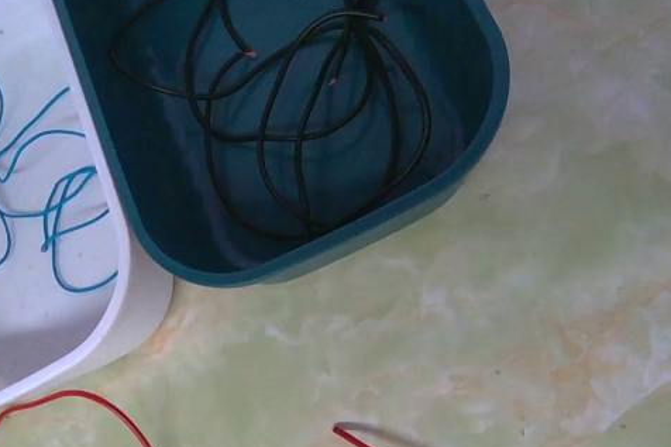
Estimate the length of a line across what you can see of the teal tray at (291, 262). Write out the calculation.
Real span ~ 17.3 cm
Edges: (95, 123), (499, 123)
Apparent span = 499 - 95 = 404 px
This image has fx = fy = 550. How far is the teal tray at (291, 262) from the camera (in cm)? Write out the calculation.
Depth = focal length * real span / apparent span = 550 * 17.3 / 404 = 23.6 cm
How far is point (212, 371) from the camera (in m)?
0.288
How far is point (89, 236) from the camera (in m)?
0.319
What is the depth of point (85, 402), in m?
0.309
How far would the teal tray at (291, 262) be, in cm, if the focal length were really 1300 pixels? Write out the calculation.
Depth = focal length * real span / apparent span = 1300 * 17.3 / 404 = 55.7 cm
